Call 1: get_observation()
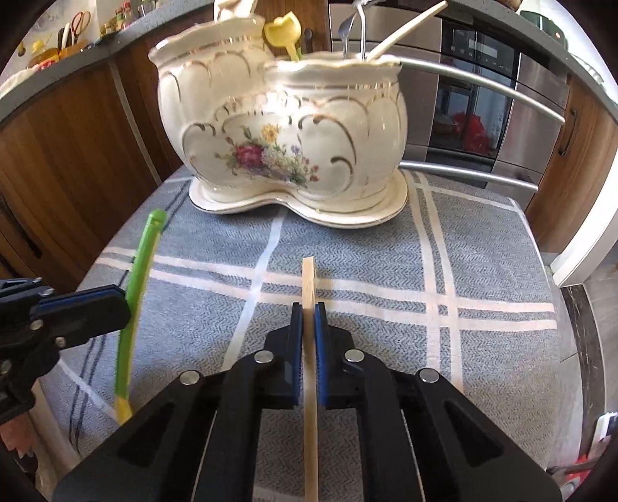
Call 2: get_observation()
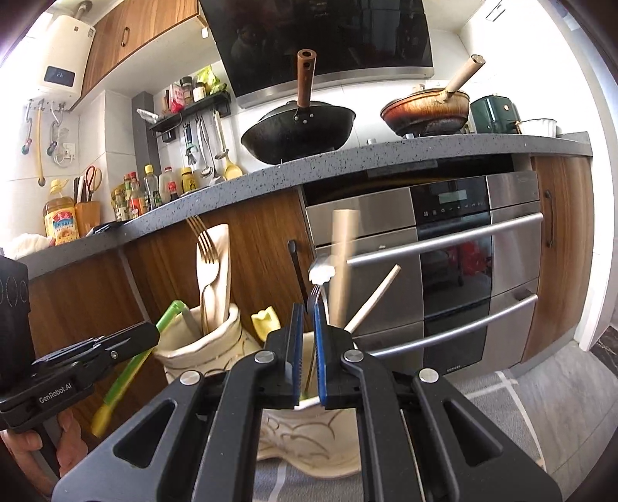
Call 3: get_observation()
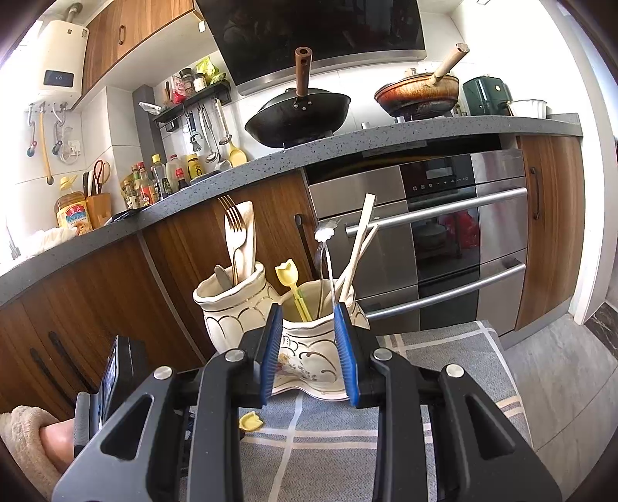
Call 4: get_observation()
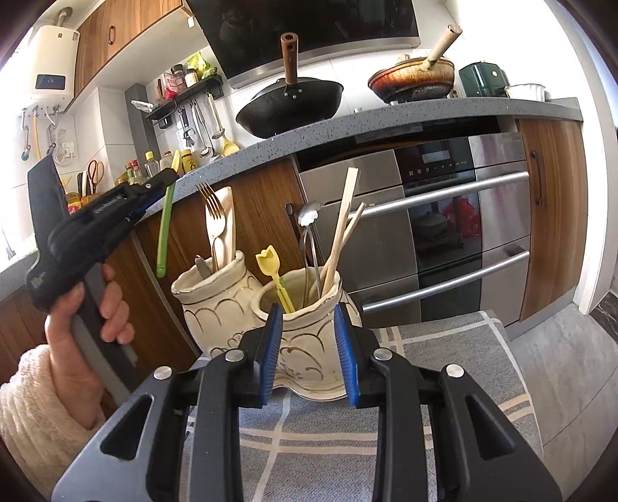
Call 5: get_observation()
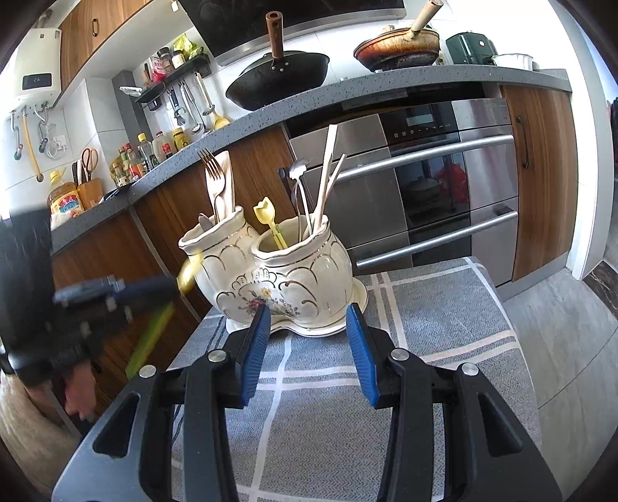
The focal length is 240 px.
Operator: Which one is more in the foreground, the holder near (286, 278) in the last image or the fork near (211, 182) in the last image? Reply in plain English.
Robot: The holder is the nearer one.
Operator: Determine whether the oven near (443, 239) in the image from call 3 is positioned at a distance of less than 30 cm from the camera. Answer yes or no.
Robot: no
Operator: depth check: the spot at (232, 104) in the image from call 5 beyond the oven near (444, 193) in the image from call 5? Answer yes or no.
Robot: yes
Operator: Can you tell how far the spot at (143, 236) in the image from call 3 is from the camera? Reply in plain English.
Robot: Approximately 54.9 cm.
